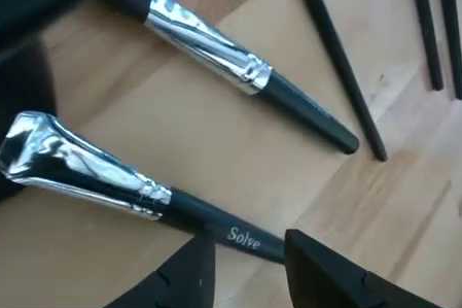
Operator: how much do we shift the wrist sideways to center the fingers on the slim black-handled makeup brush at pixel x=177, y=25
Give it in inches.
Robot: Left 0.9 inches
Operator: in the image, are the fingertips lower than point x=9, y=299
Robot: No
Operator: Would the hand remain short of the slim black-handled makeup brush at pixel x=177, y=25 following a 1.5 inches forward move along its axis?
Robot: No
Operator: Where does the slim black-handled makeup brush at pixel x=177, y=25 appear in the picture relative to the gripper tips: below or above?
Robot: Above
